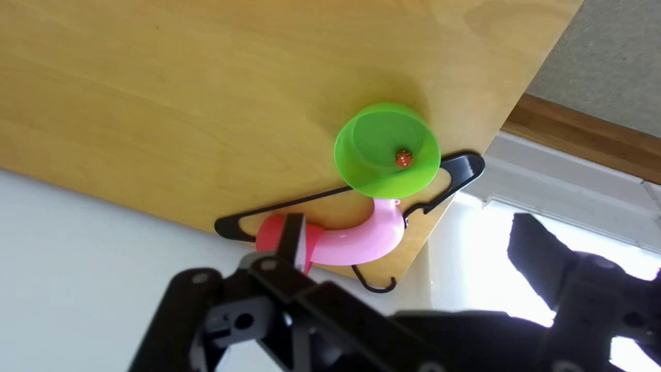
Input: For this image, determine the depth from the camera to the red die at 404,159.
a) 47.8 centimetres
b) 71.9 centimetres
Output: a
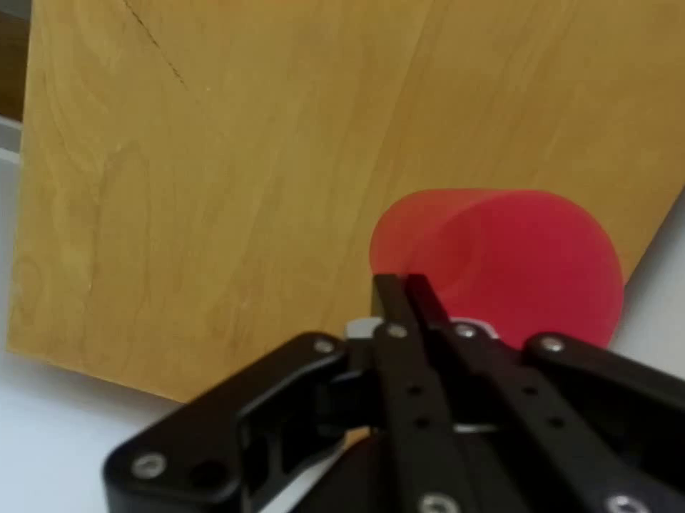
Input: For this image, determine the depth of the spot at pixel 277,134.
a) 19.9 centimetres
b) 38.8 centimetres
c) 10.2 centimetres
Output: b
